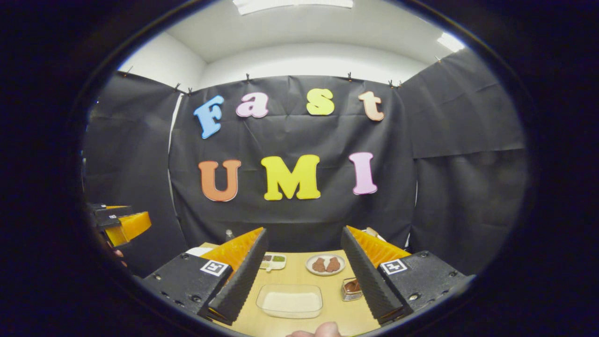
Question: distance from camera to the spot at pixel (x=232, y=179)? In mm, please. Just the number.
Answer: 889

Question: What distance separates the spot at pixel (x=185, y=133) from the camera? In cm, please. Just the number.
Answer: 79.0

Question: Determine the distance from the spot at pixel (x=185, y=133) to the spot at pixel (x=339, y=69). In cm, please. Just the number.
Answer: 143.1

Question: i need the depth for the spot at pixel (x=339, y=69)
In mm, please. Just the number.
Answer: 1059

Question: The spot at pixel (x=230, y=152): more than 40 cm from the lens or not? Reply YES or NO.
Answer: YES

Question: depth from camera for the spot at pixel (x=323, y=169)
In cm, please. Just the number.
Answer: 94.8

